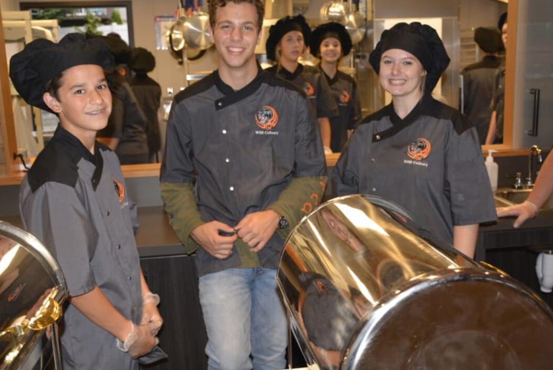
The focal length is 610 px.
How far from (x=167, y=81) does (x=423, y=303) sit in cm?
678

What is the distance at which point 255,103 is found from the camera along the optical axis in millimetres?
1824

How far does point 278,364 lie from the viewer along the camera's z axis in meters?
1.84

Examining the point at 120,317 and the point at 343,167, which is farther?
the point at 343,167

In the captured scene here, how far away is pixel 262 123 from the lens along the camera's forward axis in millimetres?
1819

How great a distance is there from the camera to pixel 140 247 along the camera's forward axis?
83.8 inches

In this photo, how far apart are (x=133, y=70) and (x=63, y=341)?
395 centimetres

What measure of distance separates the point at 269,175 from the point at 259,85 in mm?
277

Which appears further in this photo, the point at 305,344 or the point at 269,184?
the point at 269,184

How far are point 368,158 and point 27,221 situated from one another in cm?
92

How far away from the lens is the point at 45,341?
92cm

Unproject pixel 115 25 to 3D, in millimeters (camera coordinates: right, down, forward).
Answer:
(-1915, -1900, 7263)

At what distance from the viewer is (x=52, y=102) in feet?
4.82

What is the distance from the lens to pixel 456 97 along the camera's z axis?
466 centimetres

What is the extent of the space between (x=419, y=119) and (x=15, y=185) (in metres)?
1.75

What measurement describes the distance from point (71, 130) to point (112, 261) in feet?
1.09

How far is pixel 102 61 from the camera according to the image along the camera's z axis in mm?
1501

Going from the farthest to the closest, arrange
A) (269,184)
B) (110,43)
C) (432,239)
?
(110,43), (269,184), (432,239)

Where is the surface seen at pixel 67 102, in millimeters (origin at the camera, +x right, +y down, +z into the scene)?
(-494, -195, 1443)

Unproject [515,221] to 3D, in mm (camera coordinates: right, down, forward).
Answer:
(881, 136, 2229)

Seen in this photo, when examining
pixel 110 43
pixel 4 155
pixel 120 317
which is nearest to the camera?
pixel 120 317

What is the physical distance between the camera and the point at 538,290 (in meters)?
2.97

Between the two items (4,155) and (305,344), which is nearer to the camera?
(305,344)
